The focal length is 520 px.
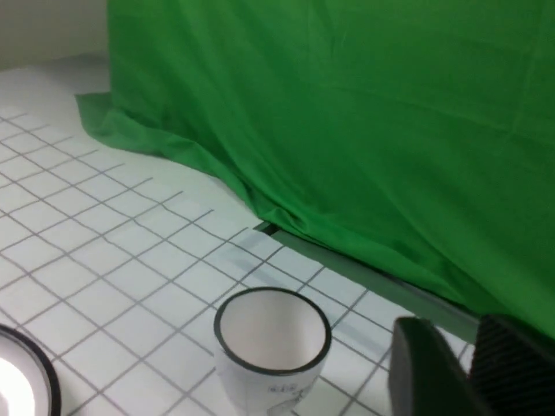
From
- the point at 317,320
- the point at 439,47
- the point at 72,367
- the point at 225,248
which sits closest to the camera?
the point at 317,320

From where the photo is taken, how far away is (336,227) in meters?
0.525

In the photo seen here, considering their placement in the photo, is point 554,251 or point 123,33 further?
point 123,33

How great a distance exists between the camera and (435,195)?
0.470 metres

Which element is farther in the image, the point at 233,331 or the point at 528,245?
the point at 528,245

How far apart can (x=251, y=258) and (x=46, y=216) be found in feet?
0.687

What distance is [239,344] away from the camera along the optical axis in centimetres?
36.2

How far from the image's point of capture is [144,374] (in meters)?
0.383

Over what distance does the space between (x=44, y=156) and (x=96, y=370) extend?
0.324 meters

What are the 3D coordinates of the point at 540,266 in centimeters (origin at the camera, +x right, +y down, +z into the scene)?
(21.7, 4.9, 44.0)

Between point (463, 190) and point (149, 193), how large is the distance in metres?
0.321

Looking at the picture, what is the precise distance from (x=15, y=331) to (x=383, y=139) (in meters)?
0.342

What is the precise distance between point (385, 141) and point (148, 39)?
0.323 metres

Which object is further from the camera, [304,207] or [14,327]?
[304,207]

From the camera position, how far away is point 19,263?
1.511ft

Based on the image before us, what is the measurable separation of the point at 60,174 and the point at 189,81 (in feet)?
0.590

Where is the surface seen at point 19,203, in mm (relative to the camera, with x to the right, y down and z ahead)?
(-264, -4, 532)

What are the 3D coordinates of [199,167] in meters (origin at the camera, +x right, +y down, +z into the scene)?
(-0.093, -0.049, 0.624)

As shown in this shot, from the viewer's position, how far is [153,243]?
19.78 inches

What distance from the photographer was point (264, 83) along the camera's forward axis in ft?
1.792

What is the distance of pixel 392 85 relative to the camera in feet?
1.515

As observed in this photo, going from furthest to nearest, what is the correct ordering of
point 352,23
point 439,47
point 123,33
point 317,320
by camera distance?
point 123,33 > point 352,23 > point 439,47 > point 317,320

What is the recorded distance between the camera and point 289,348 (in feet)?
1.179
